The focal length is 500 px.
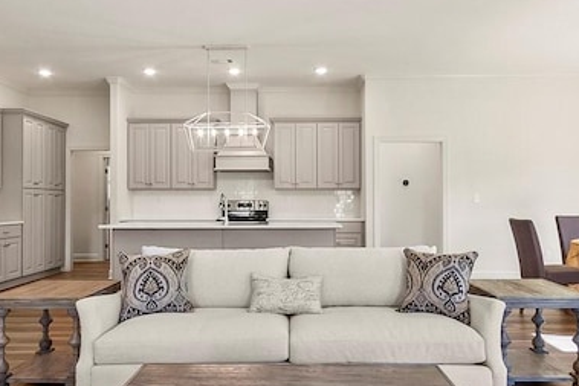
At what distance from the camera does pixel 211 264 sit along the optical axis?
331 centimetres

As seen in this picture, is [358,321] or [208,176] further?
[208,176]

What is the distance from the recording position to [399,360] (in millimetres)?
2606

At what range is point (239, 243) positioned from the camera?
5.71m

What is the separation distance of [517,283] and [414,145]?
5.53m

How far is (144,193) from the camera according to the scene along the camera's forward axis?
309 inches

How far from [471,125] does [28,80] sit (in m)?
6.50

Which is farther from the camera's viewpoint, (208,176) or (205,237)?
(208,176)

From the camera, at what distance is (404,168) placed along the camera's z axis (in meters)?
8.67

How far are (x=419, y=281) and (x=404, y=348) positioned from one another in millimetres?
542

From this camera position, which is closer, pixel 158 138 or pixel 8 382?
pixel 8 382

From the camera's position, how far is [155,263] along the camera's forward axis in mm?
3066

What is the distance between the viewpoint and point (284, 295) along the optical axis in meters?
3.08

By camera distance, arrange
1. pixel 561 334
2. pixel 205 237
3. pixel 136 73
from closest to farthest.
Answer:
pixel 561 334, pixel 205 237, pixel 136 73

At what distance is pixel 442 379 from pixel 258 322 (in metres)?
1.11

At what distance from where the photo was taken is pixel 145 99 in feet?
25.7

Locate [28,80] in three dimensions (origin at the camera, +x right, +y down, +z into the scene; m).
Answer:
(-3.85, -1.66, 7.29)

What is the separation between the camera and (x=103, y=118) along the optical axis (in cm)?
807

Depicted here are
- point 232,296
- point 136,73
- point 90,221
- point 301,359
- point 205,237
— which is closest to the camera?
point 301,359

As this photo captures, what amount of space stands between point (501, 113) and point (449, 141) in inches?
33.1

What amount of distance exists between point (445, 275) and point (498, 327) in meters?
0.43

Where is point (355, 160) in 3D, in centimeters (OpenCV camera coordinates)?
(98, -48, 739)

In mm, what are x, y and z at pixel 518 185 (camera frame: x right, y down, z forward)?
(3269, -108, 7093)
